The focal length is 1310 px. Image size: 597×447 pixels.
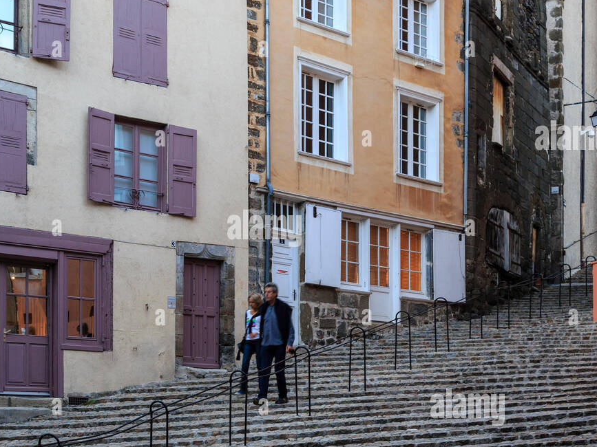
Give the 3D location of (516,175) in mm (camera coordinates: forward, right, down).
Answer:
(28942, 4778, -1064)

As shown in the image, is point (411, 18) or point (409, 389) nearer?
point (409, 389)

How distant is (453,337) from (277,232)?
3372 mm

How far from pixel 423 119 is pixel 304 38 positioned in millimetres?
3691

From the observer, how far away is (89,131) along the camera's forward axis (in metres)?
18.6

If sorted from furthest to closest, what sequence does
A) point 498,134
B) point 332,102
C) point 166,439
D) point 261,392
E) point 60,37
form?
point 498,134
point 332,102
point 60,37
point 261,392
point 166,439

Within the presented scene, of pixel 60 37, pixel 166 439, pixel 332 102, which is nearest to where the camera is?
pixel 166 439

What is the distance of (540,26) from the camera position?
32662 millimetres

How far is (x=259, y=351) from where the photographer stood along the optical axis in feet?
51.5

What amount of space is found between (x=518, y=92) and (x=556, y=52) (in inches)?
206

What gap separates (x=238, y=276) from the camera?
801 inches

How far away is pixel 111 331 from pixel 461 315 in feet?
27.3

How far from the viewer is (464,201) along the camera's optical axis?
25.3 meters

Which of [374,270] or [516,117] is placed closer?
[374,270]

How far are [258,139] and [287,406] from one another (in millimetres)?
6588

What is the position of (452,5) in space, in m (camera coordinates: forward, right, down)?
(25.64, 2.98, -4.23)

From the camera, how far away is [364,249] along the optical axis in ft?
75.1

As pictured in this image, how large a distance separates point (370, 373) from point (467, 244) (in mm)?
7799

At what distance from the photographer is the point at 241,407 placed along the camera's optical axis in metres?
15.5

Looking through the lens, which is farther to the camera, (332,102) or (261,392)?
(332,102)

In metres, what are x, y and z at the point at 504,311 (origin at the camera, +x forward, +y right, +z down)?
(25.43, 3.99, 1.72)

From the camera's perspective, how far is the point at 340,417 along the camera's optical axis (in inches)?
598

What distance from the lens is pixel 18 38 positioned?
18.3 metres
